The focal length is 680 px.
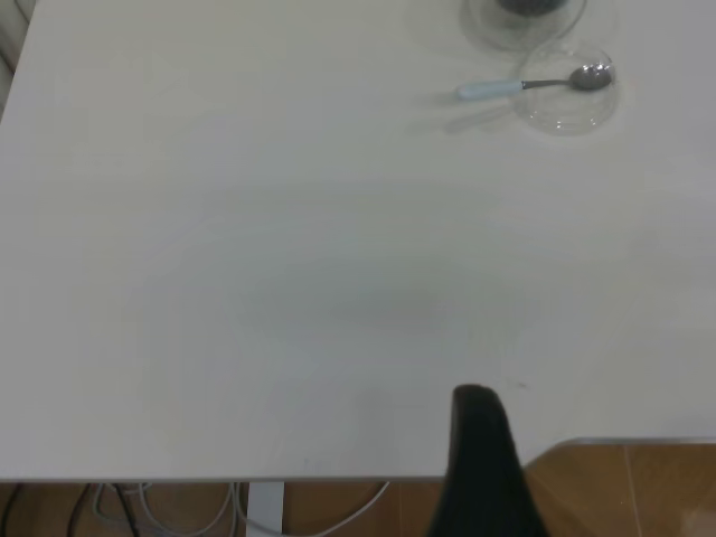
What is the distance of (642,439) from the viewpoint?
1.455ft

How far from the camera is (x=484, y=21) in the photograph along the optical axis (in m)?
0.605

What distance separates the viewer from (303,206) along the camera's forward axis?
0.528m

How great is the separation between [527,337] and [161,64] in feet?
1.251

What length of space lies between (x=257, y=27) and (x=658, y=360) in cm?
42.7

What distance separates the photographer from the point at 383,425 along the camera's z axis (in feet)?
1.481

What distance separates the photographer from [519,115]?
562 millimetres

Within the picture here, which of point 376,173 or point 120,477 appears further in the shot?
point 376,173

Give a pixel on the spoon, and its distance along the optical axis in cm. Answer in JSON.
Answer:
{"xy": [526, 85], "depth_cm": 57.4}

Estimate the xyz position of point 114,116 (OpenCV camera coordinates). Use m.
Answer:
(-0.206, -0.131, 0.567)

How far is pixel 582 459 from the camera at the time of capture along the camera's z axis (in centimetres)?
112.0

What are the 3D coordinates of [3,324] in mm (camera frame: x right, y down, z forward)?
(-255, 34, 487)

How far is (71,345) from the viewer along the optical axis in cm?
48.1

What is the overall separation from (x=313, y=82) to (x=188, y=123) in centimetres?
11.0

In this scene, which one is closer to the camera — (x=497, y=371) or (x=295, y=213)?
(x=497, y=371)

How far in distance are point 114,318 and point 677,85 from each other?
480 mm

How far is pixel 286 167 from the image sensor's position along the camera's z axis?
1.785ft

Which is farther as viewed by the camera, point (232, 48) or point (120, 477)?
point (232, 48)
